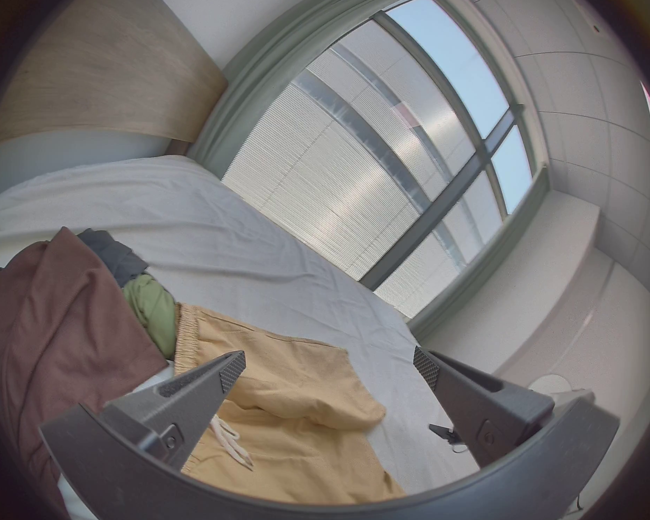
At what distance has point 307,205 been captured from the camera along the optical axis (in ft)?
3.870

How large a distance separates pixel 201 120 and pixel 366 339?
1.343m

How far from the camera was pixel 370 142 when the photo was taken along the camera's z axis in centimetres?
105.7

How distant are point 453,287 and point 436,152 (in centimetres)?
122.8

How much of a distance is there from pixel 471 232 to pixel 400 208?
0.833 metres

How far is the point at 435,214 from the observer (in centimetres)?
127.9

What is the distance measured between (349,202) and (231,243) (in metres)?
0.903

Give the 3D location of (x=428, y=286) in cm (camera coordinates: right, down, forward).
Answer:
(100.9, 26.0, 160.7)

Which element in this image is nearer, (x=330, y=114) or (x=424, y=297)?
(x=330, y=114)

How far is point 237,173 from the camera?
3.266ft

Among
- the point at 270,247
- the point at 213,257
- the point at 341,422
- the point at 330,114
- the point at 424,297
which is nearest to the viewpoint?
the point at 341,422

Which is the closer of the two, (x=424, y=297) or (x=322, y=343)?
(x=322, y=343)

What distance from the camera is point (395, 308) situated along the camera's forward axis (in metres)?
1.636

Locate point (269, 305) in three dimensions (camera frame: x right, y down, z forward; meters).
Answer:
(-0.145, 0.120, 0.455)

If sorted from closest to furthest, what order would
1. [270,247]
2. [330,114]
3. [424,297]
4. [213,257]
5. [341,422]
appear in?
[341,422] < [213,257] < [270,247] < [330,114] < [424,297]

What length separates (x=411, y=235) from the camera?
1372 mm

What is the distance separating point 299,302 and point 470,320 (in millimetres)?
1973

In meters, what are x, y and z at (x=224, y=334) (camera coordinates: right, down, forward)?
(-0.179, 0.132, 0.281)

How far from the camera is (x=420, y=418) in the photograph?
45.5cm

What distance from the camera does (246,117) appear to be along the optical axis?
754 millimetres

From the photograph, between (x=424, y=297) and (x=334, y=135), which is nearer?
(x=334, y=135)

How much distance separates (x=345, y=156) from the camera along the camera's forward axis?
1.075 m

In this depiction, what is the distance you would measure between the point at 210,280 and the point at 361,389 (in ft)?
1.564
